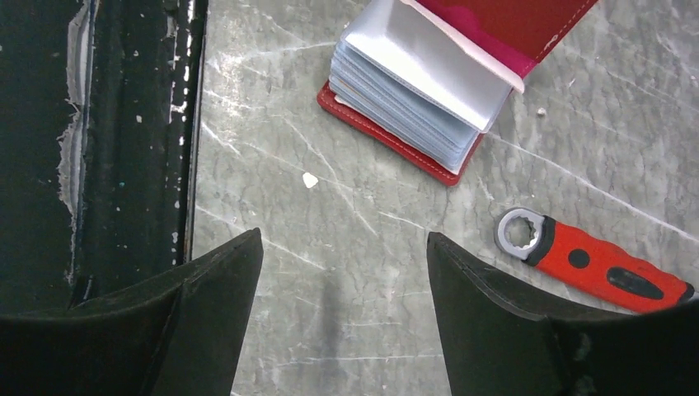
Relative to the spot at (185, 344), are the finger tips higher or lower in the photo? higher
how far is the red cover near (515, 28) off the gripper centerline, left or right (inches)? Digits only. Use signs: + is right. 3.7
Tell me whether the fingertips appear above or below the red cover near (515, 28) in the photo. below
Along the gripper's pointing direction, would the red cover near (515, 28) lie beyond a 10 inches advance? no
